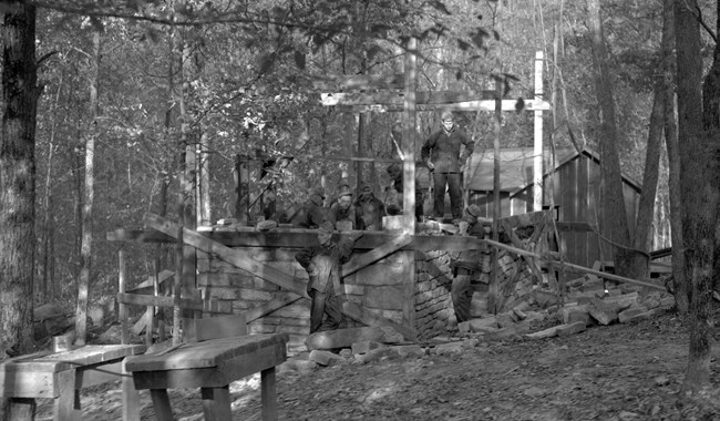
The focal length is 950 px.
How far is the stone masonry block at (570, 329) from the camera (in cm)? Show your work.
Endpoints: (557, 331), (586, 325)
Actual size: about 36.1 cm
Apparent size = sqrt((586 - 557)^2 + (331 - 325)^2) = 30 px
Distance = focal length * actual size / apparent size = 950 * 36.1 / 30 = 1143.2 cm
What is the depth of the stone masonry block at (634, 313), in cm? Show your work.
Endpoints: (617, 317), (648, 311)
Actual size: about 37.7 cm
Apparent size = sqrt((648 - 617)^2 + (317 - 311)^2) = 32 px
Distance = focal length * actual size / apparent size = 950 * 37.7 / 32 = 1119.2 cm
